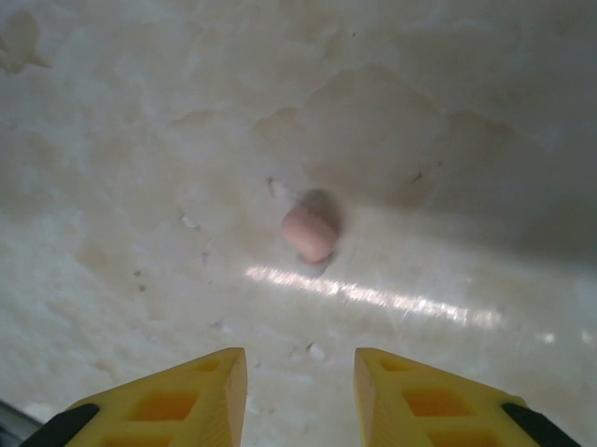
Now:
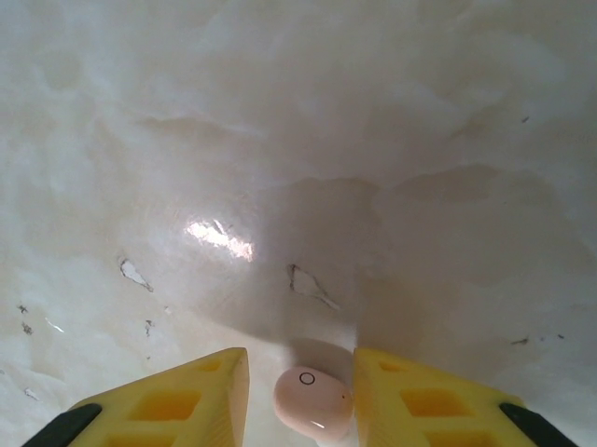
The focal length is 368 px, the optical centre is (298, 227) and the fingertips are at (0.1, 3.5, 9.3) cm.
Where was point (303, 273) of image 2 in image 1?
[276, 182]
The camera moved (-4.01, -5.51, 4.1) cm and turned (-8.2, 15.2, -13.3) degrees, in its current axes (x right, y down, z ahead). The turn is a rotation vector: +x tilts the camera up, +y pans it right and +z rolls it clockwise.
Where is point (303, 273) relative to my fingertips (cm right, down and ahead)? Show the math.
Same point in image 1: (276, 182)
Lens distortion: small
Corrected for the turn = (276, 182) rotated by (8.2, -15.2, 13.3) degrees = (191, 108)
Parallax in y = 108 - 273 = -165 px
Pixels from centre = 108 - 227 = -119 px
Depth = (focal length * move down - pixels from centre * move ahead) / parallax = (368 * (-5.51) - (-119) * 4.1) / (-165) = (-2027.68 - (-487.9)) / (-165) = -1539.78 / (-165) = 9.3 cm
Right of the camera = (x - centre x) * depth / focal length = (303 - 298) * 9.3 / 368 = 0.1 cm
Down from the camera = (y - centre y) * depth / focal length = (273 - 227) * 9.3 / 368 = 1.2 cm
From the fingertips = (right, down, depth) - fingertips = (0.1, 1.2, 9.3) - (0.1, 3.5, 9.3) = (0.0, -2.3, 0.0) cm
Between the fingers? no
